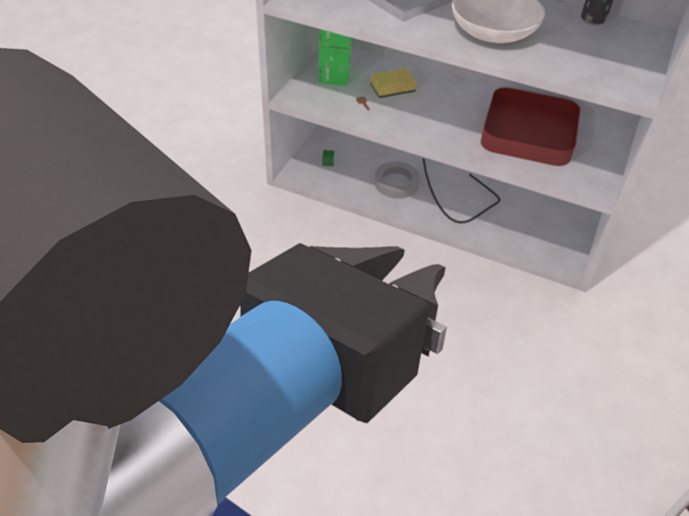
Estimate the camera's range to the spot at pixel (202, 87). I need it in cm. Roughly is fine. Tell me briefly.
Looks like 209 cm.
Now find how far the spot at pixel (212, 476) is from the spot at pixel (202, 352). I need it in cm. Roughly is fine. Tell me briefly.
6 cm or so.
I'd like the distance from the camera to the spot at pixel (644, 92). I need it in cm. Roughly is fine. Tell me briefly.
About 128 cm.
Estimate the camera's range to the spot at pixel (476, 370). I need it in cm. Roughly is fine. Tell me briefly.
145 cm from the camera.
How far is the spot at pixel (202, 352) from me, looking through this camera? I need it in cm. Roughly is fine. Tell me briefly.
It's about 21 cm away.
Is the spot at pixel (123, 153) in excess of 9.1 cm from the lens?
Yes.
